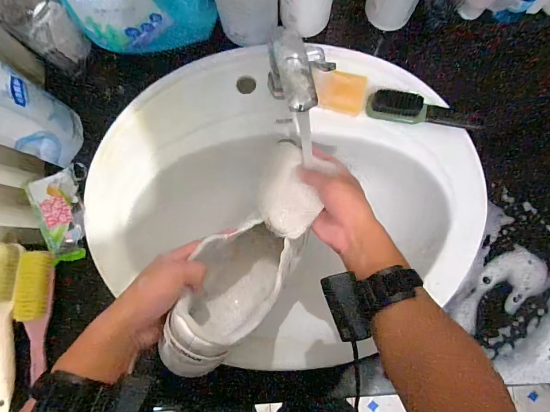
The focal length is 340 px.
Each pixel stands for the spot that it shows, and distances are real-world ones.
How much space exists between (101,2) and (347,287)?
0.426m

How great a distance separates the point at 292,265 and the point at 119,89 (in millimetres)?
379

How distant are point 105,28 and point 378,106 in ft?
1.211

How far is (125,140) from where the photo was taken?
1.583 feet

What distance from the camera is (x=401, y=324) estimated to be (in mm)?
327

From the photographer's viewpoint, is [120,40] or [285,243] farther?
[120,40]

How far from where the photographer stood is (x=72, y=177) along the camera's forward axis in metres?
0.479

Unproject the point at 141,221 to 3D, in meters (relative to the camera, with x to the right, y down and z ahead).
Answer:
(-0.186, 0.024, 0.487)

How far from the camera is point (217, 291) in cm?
41.4

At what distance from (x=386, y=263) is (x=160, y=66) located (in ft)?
1.486

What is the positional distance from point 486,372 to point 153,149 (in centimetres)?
47.1

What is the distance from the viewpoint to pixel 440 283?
450mm

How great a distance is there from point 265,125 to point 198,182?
0.129 meters

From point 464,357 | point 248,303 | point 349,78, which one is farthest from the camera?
point 349,78

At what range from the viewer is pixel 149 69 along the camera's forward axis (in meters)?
0.552

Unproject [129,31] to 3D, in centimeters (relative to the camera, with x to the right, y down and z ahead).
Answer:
(-18.6, -22.3, 46.9)

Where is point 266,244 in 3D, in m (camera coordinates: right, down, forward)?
(-0.010, 0.055, 0.462)

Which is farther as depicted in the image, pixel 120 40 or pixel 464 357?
pixel 120 40

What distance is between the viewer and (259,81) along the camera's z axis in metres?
0.498

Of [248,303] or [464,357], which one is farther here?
[248,303]

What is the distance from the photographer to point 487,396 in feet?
0.893

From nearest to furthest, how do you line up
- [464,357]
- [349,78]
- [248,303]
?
[464,357]
[248,303]
[349,78]

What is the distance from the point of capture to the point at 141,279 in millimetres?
329
